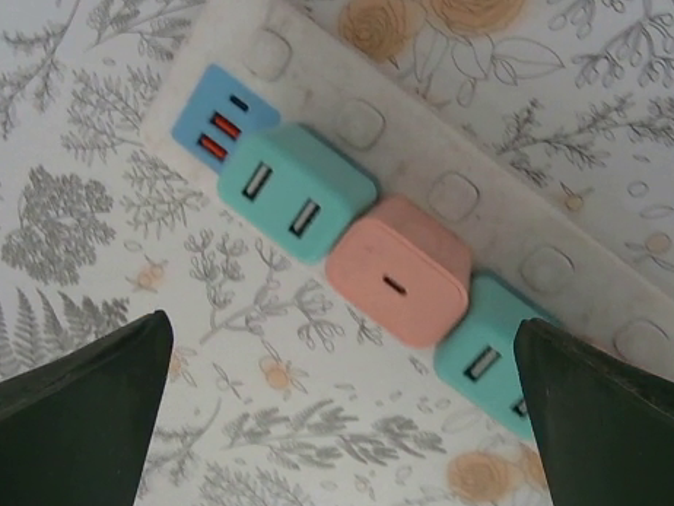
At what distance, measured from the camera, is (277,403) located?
28.0 cm

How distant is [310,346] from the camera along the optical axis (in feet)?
0.88

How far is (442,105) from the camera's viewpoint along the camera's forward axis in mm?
225

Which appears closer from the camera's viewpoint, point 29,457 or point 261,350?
point 29,457

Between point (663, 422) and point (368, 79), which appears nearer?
point (663, 422)

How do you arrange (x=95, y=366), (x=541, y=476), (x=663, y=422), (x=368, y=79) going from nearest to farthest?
(x=663, y=422) < (x=95, y=366) < (x=368, y=79) < (x=541, y=476)

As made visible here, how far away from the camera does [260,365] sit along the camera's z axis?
0.909 ft

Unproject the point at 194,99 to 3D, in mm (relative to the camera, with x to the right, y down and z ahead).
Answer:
(-54, -58, 217)

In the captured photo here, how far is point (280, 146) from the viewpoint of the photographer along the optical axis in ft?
0.56

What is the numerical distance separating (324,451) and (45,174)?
0.19m

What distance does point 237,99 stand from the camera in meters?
0.21

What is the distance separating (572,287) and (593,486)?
0.11 meters

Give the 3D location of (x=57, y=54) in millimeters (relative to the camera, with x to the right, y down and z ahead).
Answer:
(-127, -90, 261)

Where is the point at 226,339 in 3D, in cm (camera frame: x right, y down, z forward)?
(-5.3, 4.2, 27.8)

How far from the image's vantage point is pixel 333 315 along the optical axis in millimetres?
261

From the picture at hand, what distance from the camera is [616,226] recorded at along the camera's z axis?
0.722 feet

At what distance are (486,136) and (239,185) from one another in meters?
0.10

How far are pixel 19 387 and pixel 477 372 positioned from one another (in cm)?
11.9

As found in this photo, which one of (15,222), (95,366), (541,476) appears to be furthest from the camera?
(15,222)

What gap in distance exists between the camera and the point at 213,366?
0.932 ft

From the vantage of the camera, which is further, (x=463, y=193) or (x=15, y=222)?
(x=15, y=222)

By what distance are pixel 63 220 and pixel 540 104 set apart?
226 mm

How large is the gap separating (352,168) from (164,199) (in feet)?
0.37
